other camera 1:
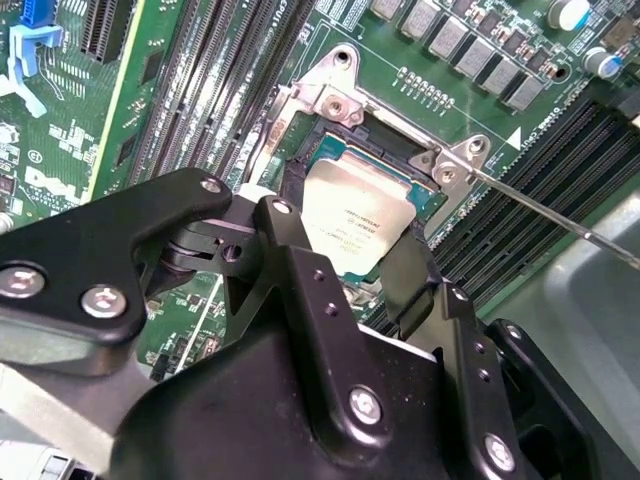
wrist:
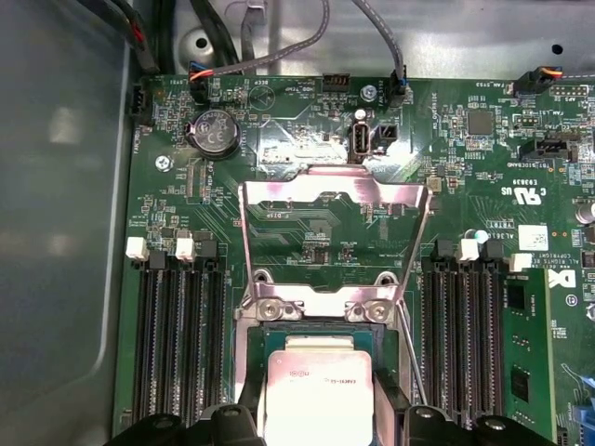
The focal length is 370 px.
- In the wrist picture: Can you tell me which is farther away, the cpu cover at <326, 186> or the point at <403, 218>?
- Probably the point at <403, 218>.
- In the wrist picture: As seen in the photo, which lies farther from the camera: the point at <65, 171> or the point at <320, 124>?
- The more distant is the point at <320, 124>.
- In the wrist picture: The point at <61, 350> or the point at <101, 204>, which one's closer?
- Should be the point at <61, 350>.
